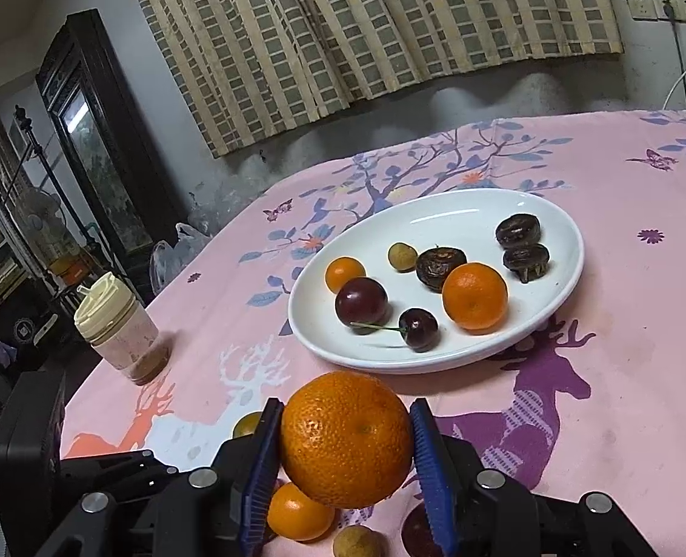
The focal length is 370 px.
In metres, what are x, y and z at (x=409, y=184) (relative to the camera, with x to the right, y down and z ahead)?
(0.095, -0.136, 0.520)

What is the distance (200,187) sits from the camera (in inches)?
63.33

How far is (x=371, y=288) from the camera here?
11.25 inches

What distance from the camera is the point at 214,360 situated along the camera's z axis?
0.365 meters

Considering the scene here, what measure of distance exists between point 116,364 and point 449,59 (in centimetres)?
102.4

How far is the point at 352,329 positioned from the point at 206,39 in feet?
4.072

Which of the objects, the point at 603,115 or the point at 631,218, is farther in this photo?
the point at 603,115

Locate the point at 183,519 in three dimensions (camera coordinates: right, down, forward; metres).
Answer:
(-0.032, 0.047, 0.058)

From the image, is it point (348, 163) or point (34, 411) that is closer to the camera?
point (34, 411)

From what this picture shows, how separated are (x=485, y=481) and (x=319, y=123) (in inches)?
50.33

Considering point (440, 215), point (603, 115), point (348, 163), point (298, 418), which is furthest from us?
point (348, 163)

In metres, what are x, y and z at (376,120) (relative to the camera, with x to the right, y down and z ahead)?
(0.103, -0.511, 1.124)

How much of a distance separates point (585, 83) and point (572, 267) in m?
0.936

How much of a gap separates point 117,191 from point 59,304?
202.3 centimetres

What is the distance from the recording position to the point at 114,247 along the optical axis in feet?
5.937

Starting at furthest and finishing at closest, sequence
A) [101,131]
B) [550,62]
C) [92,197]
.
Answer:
1. [92,197]
2. [101,131]
3. [550,62]

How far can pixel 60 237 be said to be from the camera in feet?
6.374

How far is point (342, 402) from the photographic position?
0.107m

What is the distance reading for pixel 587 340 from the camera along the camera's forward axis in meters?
0.203

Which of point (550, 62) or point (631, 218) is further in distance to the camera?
point (550, 62)

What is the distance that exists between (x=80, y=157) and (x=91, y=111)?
1.098 ft

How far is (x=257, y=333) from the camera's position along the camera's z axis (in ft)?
1.227

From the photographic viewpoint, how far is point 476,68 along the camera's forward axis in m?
0.835
